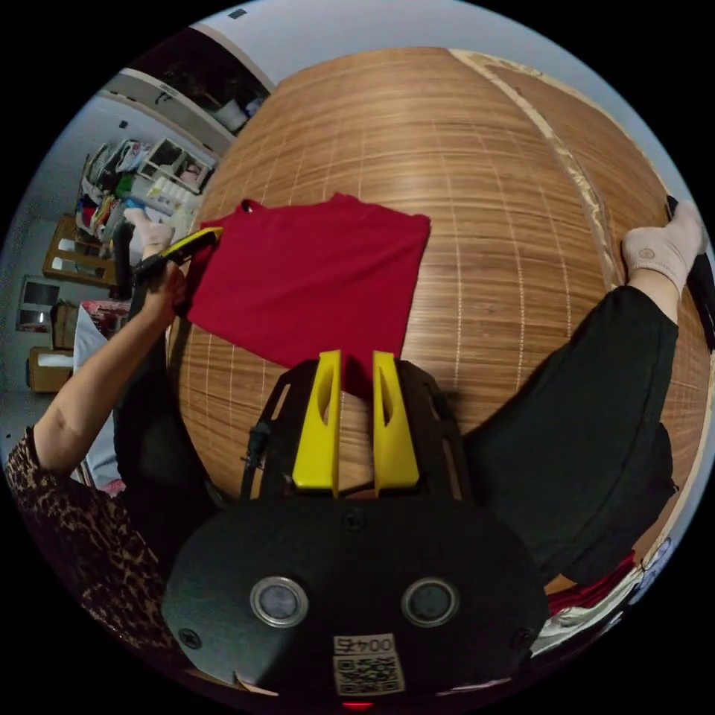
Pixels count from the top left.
Depth reading at point (291,308)?
~22.2 centimetres.
Tell me the distance from the viewpoint to the red short sleeve at (306,275).
~21.6 centimetres.
how far between point (188,310) and the red short sleeve at (306,275)
~24.9 centimetres.
